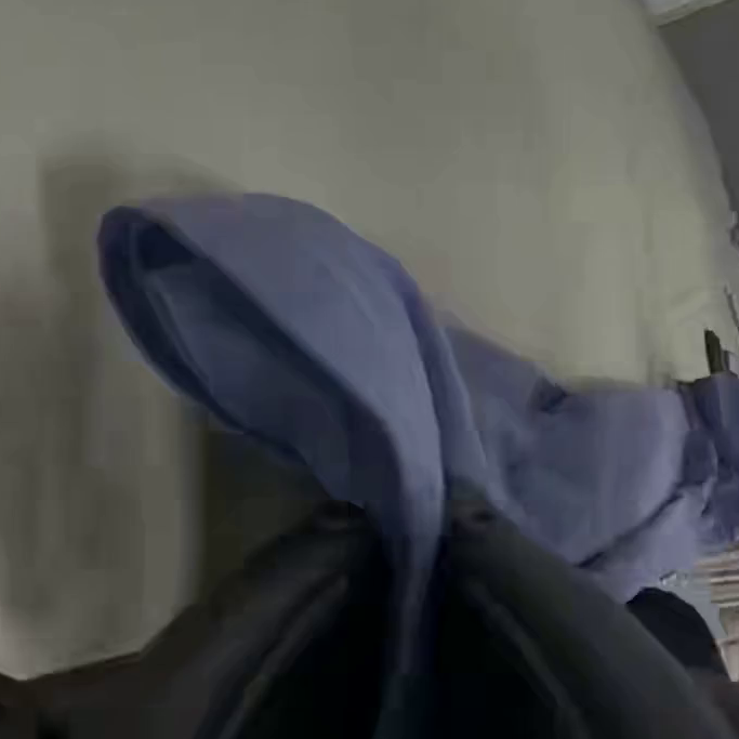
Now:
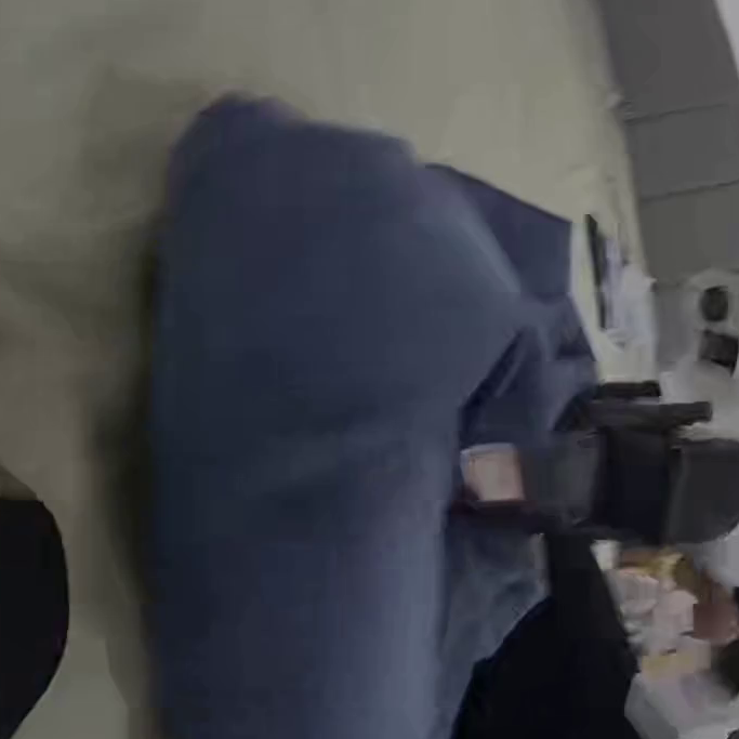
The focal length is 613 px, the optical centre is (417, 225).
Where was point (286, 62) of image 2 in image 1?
[473, 231]
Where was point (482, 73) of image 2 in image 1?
[603, 217]
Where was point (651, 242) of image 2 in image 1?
out of view
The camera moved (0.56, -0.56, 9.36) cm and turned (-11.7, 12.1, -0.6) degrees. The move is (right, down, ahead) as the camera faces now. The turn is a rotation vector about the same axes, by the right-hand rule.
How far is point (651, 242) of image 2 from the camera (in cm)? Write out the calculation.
In image 1: out of view, so can't triangulate
Depth by eye ≈ 111.0 cm
